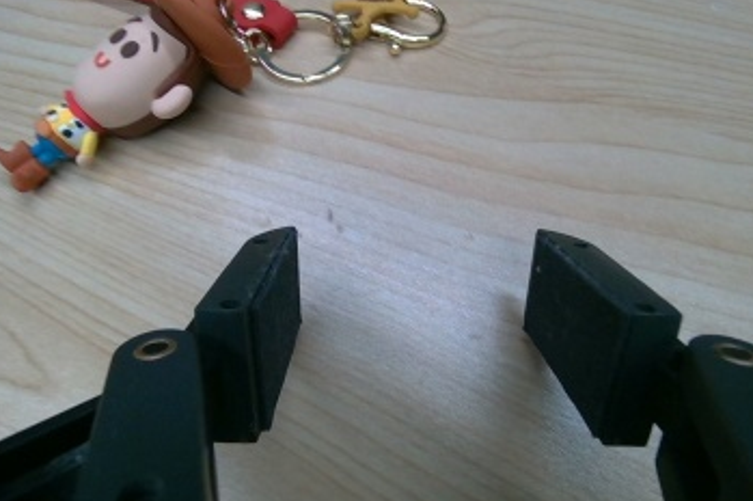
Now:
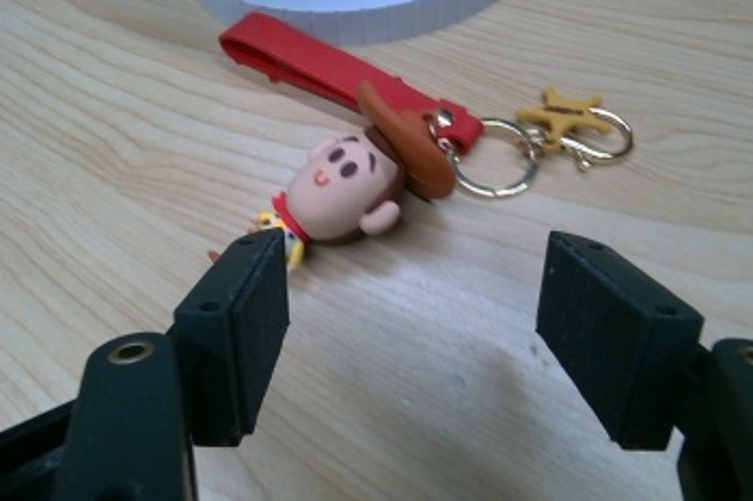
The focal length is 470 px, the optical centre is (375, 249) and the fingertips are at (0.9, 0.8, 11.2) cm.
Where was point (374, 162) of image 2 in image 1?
[157, 42]
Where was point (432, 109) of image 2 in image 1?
[242, 0]
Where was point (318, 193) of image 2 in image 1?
[100, 76]
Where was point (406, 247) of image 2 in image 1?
[212, 135]
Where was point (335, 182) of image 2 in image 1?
[116, 63]
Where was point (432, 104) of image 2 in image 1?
out of view
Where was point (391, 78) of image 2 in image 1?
out of view
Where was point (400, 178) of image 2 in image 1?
[190, 59]
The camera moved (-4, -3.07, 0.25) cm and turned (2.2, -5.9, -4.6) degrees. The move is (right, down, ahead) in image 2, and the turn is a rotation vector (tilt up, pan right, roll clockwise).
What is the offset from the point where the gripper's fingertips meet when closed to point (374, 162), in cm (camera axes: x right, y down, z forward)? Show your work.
In image 1: (157, 42)
Lens distortion: small
Corrected for the turn = (157, 42) rotated by (-2.2, 5.9, 4.6) degrees = (232, 57)
Shift in x = 232 − 374 = -142 px
Pixels from centre = 232 − 375 = -143 px
Depth = (focal length × move right − pixels from centre × move ahead) ÷ shift = (470 × (-4) − (-143) × 0.25) ÷ (-142) = (-1880 − (-35.75)) ÷ (-142) = -1844.25 ÷ (-142) = 13.0 cm
Right of the camera = (x − centre x) × depth ÷ focal length = (374 − 375) × 13.0 ÷ 470 = 0.0 cm
Down from the camera = (y − centre y) × depth ÷ focal length = (162 − 249) × 13.0 ÷ 470 = -2.4 cm
Offset = (right, down, depth) − fingertips = (0.0, -2.4, 13.0) − (0.9, 0.8, 11.2) = (-0.9, -3.2, 1.8) cm
Between the fingers? no
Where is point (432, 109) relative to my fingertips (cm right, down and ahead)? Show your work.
In image 1: (242, 0)
Lens distortion: small
Corrected for the turn = (242, 0) rotated by (-2.2, 5.9, 4.6) degrees = (314, 20)
Shift in x = 314 − 432 = -118 px
Pixels from centre = 314 − 375 = -61 px
Depth = (focal length × move right − pixels from centre × move ahead) ÷ shift = (470 × (-4) − (-61) × 0.25) ÷ (-118) = (-1880 − (-15.25)) ÷ (-118) = -1864.75 ÷ (-118) = 15.8 cm
Right of the camera = (x − centre x) × depth ÷ focal length = (432 − 375) × 15.8 ÷ 470 = 1.9 cm
Down from the camera = (y − centre y) × depth ÷ focal length = (109 − 249) × 15.8 ÷ 470 = -4.7 cm
Offset = (right, down, depth) − fingertips = (1.9, -4.7, 15.8) − (0.9, 0.8, 11.2) = (1.0, -5.5, 4.6) cm
Between the fingers? no
